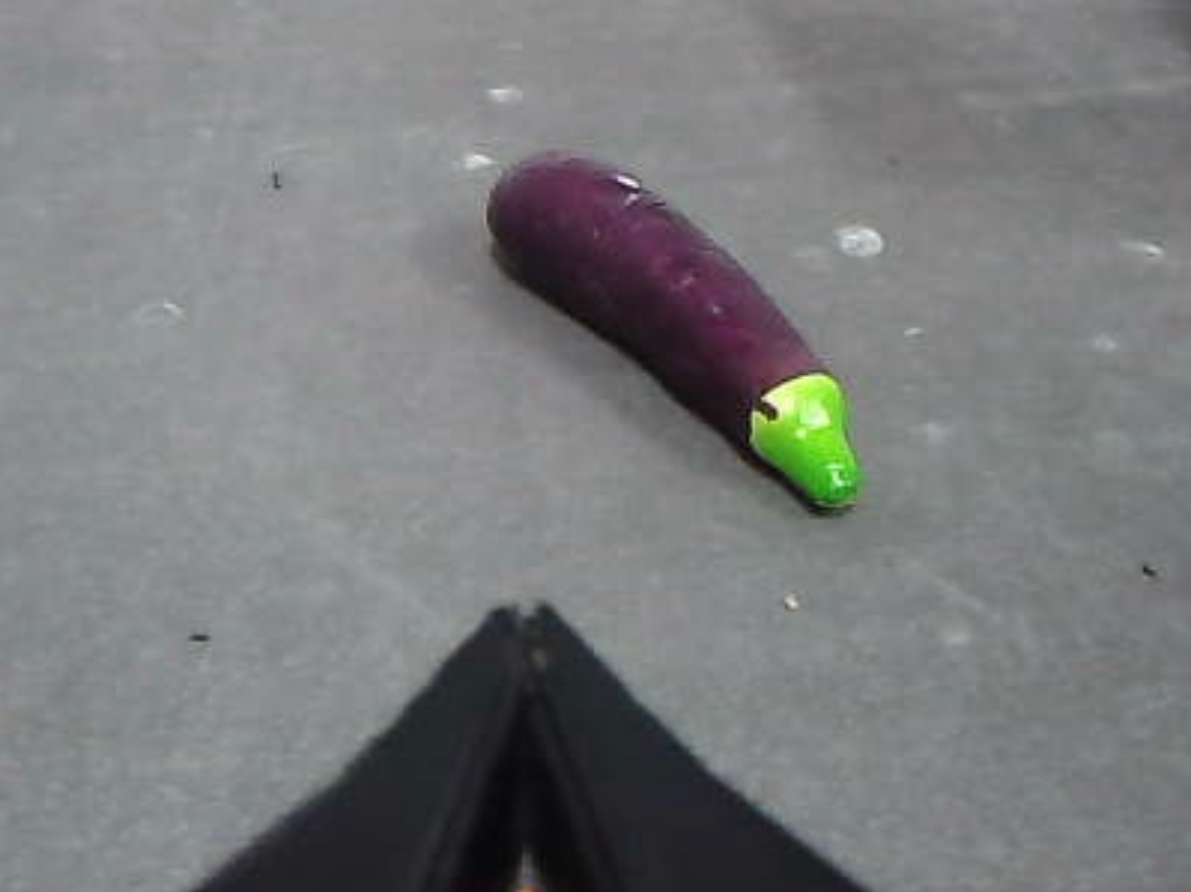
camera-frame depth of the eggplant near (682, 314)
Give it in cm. Relative to the camera, the eggplant near (682, 314) sits at a depth of 36.5 centimetres.
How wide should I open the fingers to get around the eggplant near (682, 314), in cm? The width of the eggplant near (682, 314) is 4.0 centimetres.
